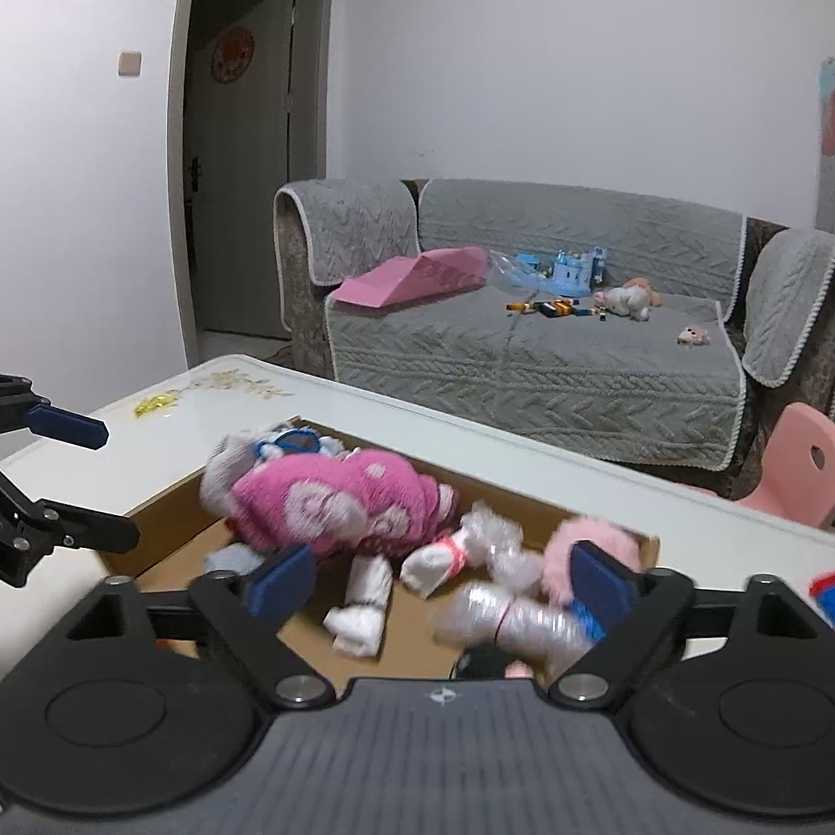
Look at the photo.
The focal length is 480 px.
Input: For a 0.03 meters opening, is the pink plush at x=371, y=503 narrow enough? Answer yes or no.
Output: no
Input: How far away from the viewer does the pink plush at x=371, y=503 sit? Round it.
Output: approximately 29 centimeters
